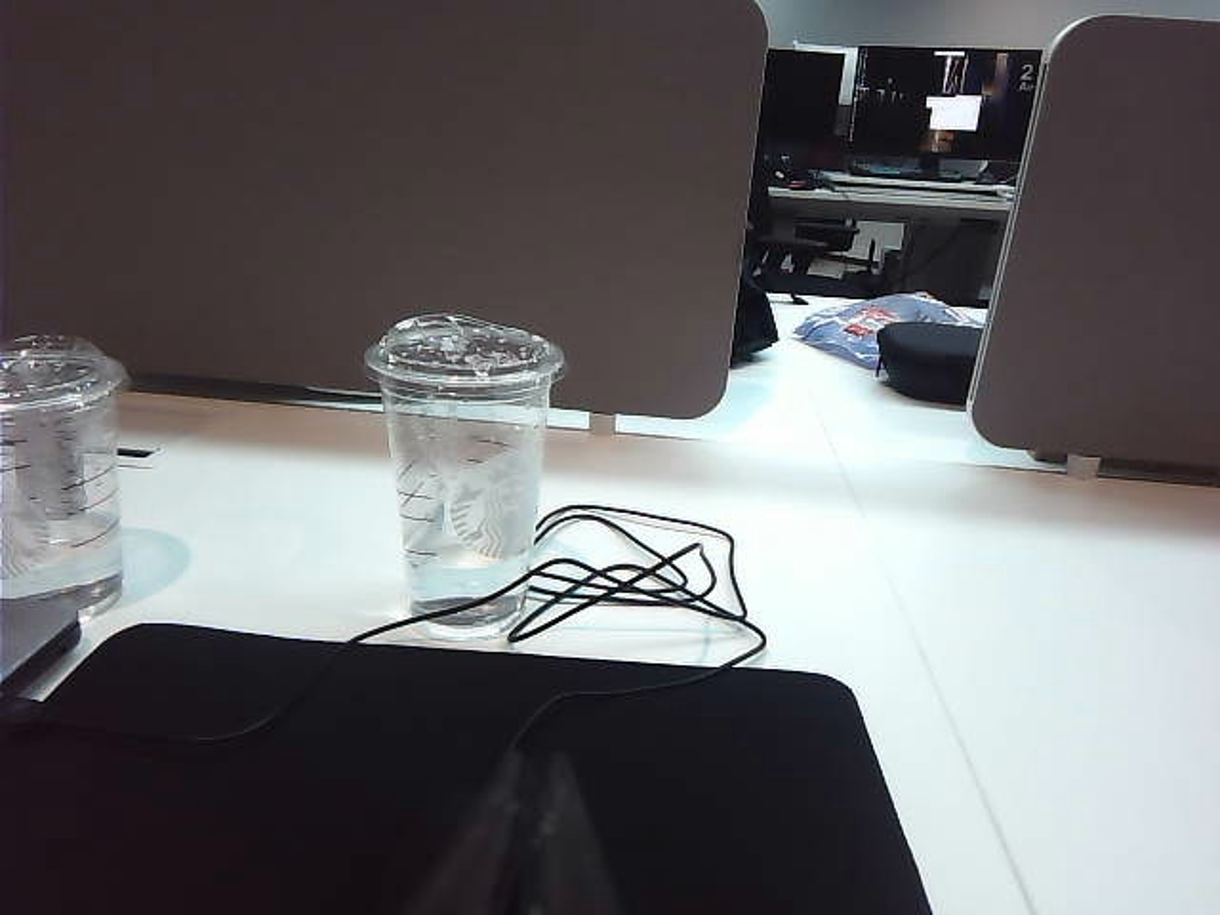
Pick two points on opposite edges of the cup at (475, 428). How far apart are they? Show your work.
Real size: about 14.2 cm
Opposite edges: (457, 315), (502, 588)
Apparent size = sqrt((502 - 457)^2 + (588 - 315)^2) = 277 px
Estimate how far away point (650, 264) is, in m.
0.669
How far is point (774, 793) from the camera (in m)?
0.351
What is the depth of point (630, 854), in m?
0.318
